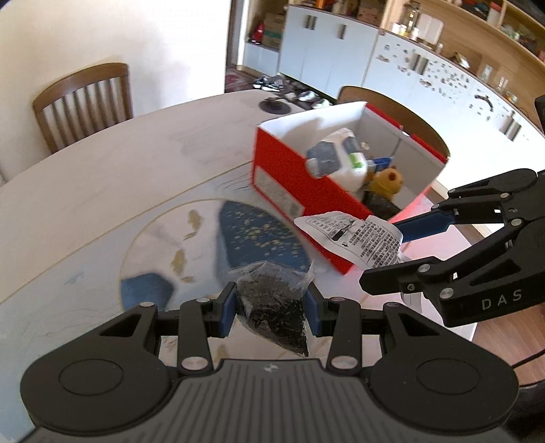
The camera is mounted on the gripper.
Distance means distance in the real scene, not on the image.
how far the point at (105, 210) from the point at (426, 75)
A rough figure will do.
202 cm.
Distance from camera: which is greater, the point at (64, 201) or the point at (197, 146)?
The point at (197, 146).
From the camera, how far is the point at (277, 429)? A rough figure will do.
4 cm.
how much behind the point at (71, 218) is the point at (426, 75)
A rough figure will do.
103 cm.
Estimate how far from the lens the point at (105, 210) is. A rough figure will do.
33 cm.
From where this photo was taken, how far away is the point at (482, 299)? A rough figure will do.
8 cm.
